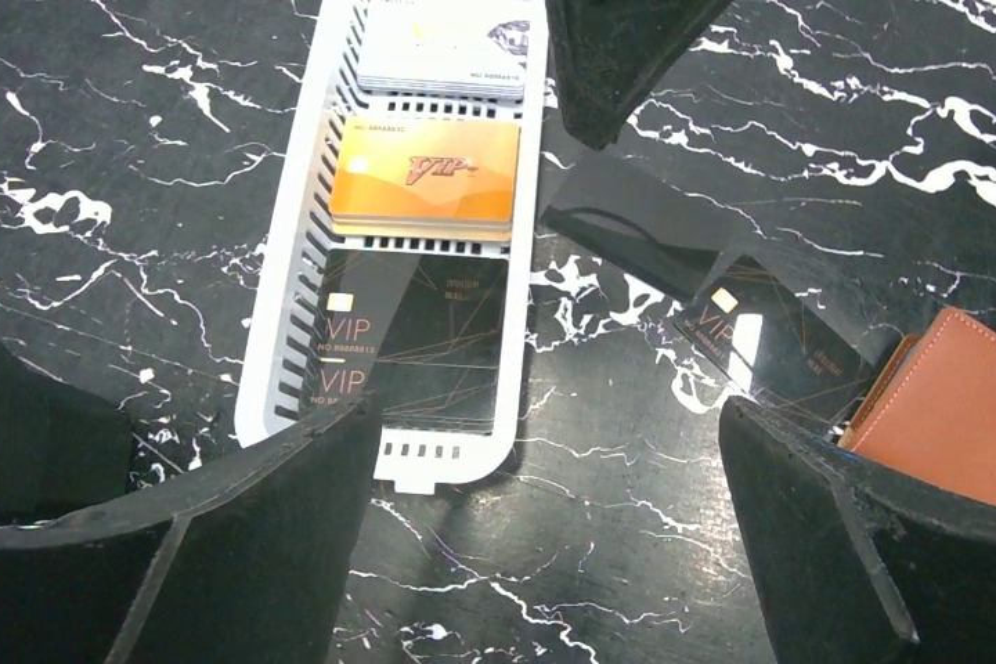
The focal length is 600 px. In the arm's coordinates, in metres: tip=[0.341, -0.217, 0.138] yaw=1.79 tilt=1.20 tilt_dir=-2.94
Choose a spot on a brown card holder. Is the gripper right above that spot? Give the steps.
Brown card holder: at (971, 418)
Going straight down, the gripper lands at: (538, 463)
Gap right in the image ≈ 0.185 m
Gap up in the image ≈ 0.017 m
Image right, in the arm's axes = (cos(yaw), sin(yaw)) = (cos(1.79), sin(1.79)) = (-0.217, 0.976)
Image up, in the arm's axes = (-sin(yaw), cos(yaw)) = (-0.976, -0.217)
Move = gap right × image right + gap up × image up = 0.185 × (-0.217, 0.976) + 0.017 × (-0.976, -0.217) = (-0.057, 0.177) m
Target = tip + move = (0.341, -0.217) + (-0.057, 0.177) = (0.284, -0.040) m
Distance to move = √((-0.057)² + 0.177²) = 0.186 m
Lined up (within 0.02 m)? 0.186 ≥ 0.02, so no
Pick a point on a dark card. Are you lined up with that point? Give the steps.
Dark card: at (749, 324)
Going straight down, the gripper lands at: (538, 463)
Gap right in the image ≈ 0.100 m
Gap up in the image ≈ 0.066 m
Image right, in the arm's axes = (cos(yaw), sin(yaw)) = (cos(1.79), sin(1.79)) = (-0.217, 0.976)
Image up, in the arm's axes = (-sin(yaw), cos(yaw)) = (-0.976, -0.217)
Move = gap right × image right + gap up × image up = 0.100 × (-0.217, 0.976) + 0.066 × (-0.976, -0.217) = (-0.086, 0.083) m
Target = tip + move = (0.341, -0.217) + (-0.086, 0.083) = (0.255, -0.134) m
Distance to move = √((-0.086)² + 0.083²) = 0.120 m
Lined up (within 0.02 m)? 0.120 ≥ 0.02, so no
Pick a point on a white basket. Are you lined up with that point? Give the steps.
White basket: at (418, 464)
Going straight down, the gripper lands at: (538, 463)
Gap right in the image ≈ -0.046 m
Gap up in the image ≈ -0.004 m
Image right, in the arm's axes = (cos(yaw), sin(yaw)) = (cos(1.79), sin(1.79)) = (-0.217, 0.976)
Image up, in the arm's axes = (-sin(yaw), cos(yaw)) = (-0.976, -0.217)
Move = gap right × image right + gap up × image up = -0.046 × (-0.217, 0.976) + (-0.004) × (-0.976, -0.217) = (0.014, -0.044) m
Target = tip + move = (0.341, -0.217) + (0.014, -0.044) = (0.355, -0.261) m
Distance to move = √(0.014² + (-0.044)²) = 0.046 m
Lined up (within 0.02 m)? 0.046 ≥ 0.02, so no
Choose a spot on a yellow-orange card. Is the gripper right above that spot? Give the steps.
Yellow-orange card: at (426, 169)
Going straight down, the gripper lands at: (538, 463)
Gap right in the image ≈ -0.055 m
Gap up in the image ≈ 0.135 m
Image right, in the arm's axes = (cos(yaw), sin(yaw)) = (cos(1.79), sin(1.79)) = (-0.217, 0.976)
Image up, in the arm's axes = (-sin(yaw), cos(yaw)) = (-0.976, -0.217)
Move = gap right × image right + gap up × image up = -0.055 × (-0.217, 0.976) + 0.135 × (-0.976, -0.217) = (-0.120, -0.083) m
Target = tip + move = (0.341, -0.217) + (-0.120, -0.083) = (0.221, -0.300) m
Distance to move = √((-0.120)² + (-0.083)²) = 0.146 m
Lined up (within 0.02 m)? 0.146 ≥ 0.02, so no
